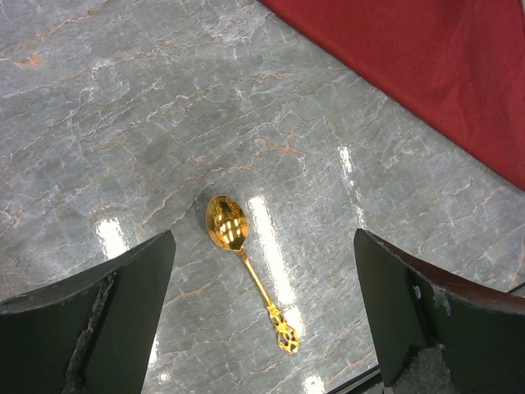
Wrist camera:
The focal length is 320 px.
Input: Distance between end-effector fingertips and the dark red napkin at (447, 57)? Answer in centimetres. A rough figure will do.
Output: 44 cm
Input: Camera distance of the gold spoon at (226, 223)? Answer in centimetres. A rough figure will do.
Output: 31 cm
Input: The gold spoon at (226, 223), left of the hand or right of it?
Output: left
